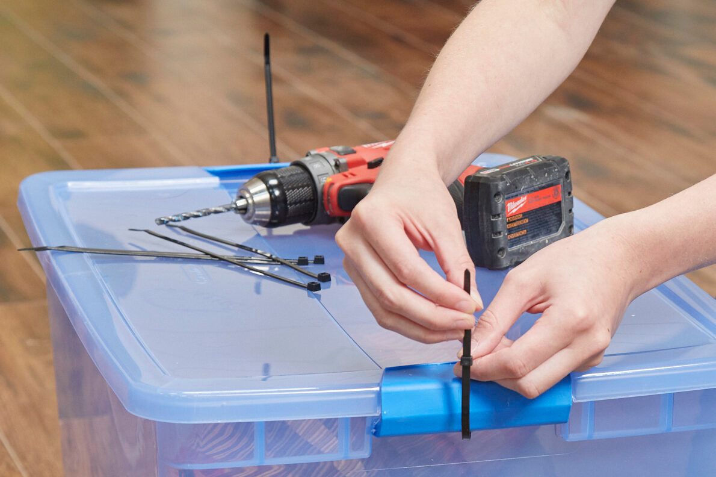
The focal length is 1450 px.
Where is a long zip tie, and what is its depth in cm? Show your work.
Pixel: (159, 253)
Opposite edges: (17, 249), (322, 262)
Span in the image = sqrt((322 - 17)^2 + (262 - 249)^2) = 305 px
Real span: about 19.8 cm
Distance from the camera = focal length * real span / span in the image = 1450 * 19.8 / 305 = 94.1 cm
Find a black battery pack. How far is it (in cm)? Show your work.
Pixel: (516, 210)
Opposite edges: (467, 249), (568, 168)
Span in the image = sqrt((568 - 467)^2 + (249 - 168)^2) = 129 px
Real span: about 8.4 cm
Distance from the camera = focal length * real span / span in the image = 1450 * 8.4 / 129 = 94.4 cm
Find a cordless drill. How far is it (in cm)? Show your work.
Pixel: (349, 177)
Opposite edges: (160, 217), (570, 211)
Span in the image = sqrt((570 - 160)^2 + (217 - 211)^2) = 410 px
Real span: about 27.5 cm
Distance from the camera = focal length * real span / span in the image = 1450 * 27.5 / 410 = 97.3 cm
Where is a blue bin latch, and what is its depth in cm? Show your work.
Pixel: (443, 402)
Opposite edges: (380, 400), (571, 407)
Span in the image = sqrt((571 - 380)^2 + (407 - 400)^2) = 191 px
Real span: about 10.5 cm
Distance from the camera = focal length * real span / span in the image = 1450 * 10.5 / 191 = 79.7 cm
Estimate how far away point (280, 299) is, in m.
0.902
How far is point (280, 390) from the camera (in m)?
0.789
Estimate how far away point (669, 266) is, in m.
0.824
